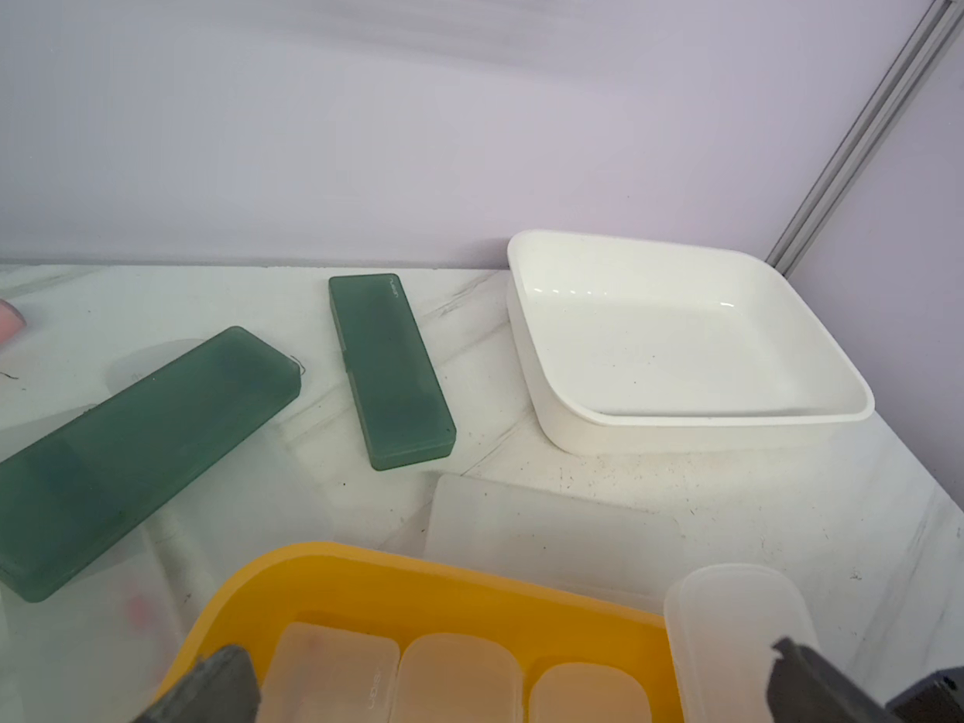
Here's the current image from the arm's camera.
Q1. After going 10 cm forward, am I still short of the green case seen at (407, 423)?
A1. Yes

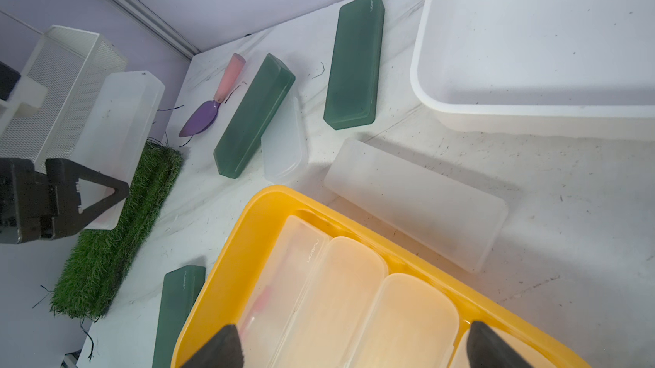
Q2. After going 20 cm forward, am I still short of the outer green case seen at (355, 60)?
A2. Yes

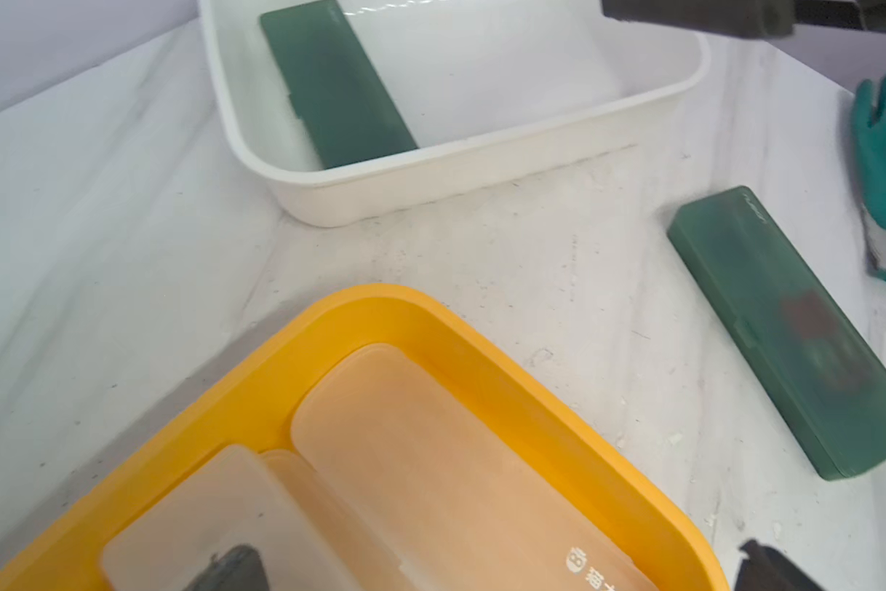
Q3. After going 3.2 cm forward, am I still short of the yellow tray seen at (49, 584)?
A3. Yes

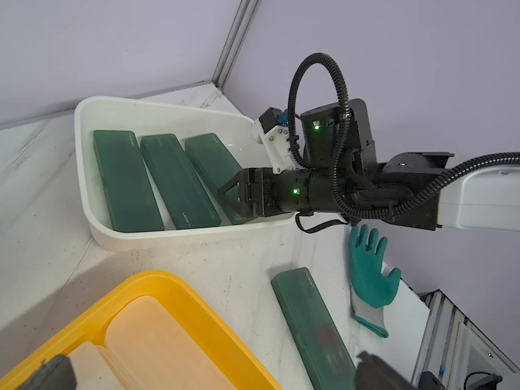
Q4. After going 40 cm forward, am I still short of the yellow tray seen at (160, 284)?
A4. No

